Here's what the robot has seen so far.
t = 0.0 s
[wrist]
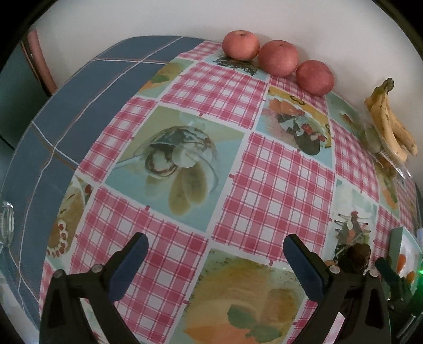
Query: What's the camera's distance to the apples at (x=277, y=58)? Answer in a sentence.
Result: The apples at (x=277, y=58) have a depth from the camera of 19.6 centimetres.
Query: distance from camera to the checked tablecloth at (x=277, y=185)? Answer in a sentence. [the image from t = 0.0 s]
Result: Judging by eye, the checked tablecloth at (x=277, y=185) is 15.7 centimetres from the camera.
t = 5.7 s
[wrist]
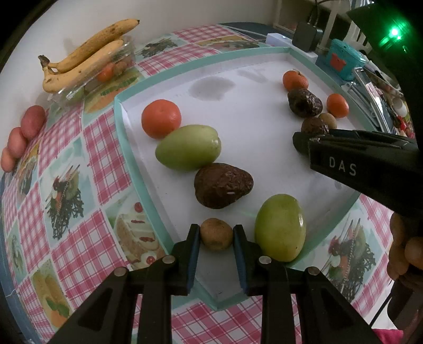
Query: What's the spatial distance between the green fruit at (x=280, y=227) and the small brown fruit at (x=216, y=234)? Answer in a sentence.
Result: The direct distance between the green fruit at (x=280, y=227) and the small brown fruit at (x=216, y=234) works out to 4.5 centimetres.
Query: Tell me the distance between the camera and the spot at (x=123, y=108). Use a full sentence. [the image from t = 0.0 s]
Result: The distance between the camera and the spot at (x=123, y=108) comes out to 17.4 centimetres.
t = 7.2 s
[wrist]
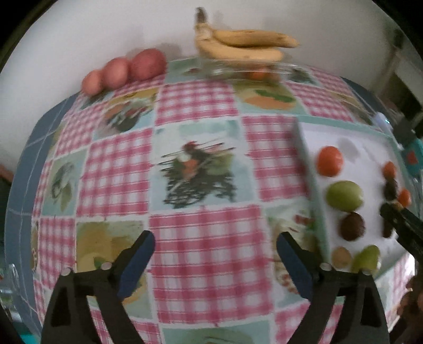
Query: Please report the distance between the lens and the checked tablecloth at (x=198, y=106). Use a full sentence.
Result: The distance between the camera and the checked tablecloth at (x=198, y=106) comes out to 22.2 centimetres.
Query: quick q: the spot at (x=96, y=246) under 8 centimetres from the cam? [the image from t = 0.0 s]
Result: no
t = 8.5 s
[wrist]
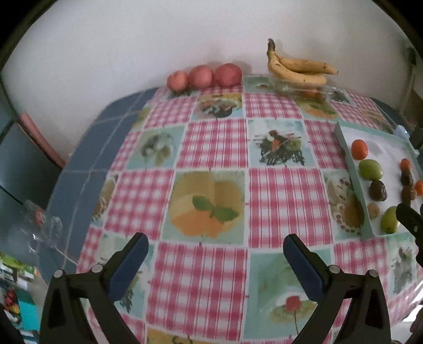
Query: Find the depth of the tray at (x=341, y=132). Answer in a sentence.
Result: In this image, the depth of the tray at (x=341, y=132) is roughly 22.1 centimetres.
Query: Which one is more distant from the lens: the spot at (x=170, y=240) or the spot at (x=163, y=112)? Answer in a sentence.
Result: Between the spot at (x=170, y=240) and the spot at (x=163, y=112), the greater distance from the camera belongs to the spot at (x=163, y=112).
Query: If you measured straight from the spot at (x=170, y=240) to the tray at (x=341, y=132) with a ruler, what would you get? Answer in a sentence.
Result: Going straight from the spot at (x=170, y=240) to the tray at (x=341, y=132) covers 34.4 centimetres.
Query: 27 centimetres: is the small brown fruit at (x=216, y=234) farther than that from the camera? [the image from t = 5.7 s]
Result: no
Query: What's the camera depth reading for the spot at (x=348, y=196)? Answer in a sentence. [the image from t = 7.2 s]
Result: The estimated depth of the spot at (x=348, y=196) from the camera is 13.3 centimetres.
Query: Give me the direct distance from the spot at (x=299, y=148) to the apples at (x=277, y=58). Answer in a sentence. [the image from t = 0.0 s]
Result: The direct distance between the spot at (x=299, y=148) and the apples at (x=277, y=58) works out to 17.2 centimetres.
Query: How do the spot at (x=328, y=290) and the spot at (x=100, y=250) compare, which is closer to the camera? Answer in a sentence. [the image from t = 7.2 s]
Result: For the spot at (x=328, y=290) versus the spot at (x=100, y=250), closer to the camera is the spot at (x=328, y=290).
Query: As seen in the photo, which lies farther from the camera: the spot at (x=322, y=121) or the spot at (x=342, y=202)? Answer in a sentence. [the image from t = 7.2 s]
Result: As for the spot at (x=322, y=121) and the spot at (x=342, y=202), the farther away is the spot at (x=322, y=121).
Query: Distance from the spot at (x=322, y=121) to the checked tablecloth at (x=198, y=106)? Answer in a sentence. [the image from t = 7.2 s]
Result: The segment joining the checked tablecloth at (x=198, y=106) and the spot at (x=322, y=121) has a length of 18.5 centimetres.
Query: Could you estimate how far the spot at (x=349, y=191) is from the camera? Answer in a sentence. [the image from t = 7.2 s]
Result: Looking through the camera, the spot at (x=349, y=191) is about 13.3 centimetres away.
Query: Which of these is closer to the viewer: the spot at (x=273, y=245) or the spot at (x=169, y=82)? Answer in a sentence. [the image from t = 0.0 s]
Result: Depth-wise, of the spot at (x=273, y=245) and the spot at (x=169, y=82), the nearer is the spot at (x=273, y=245).
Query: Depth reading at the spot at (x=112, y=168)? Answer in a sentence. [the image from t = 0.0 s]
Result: The estimated depth of the spot at (x=112, y=168) from the camera is 14.6 centimetres.
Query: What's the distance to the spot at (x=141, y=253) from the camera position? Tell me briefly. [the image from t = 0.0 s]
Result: The depth of the spot at (x=141, y=253) is 9.0 centimetres.
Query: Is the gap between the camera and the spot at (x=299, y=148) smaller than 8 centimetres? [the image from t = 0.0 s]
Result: no
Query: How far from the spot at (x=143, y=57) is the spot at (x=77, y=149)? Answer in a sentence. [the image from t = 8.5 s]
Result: The estimated distance from the spot at (x=143, y=57) to the spot at (x=77, y=149) is 39.4 centimetres.
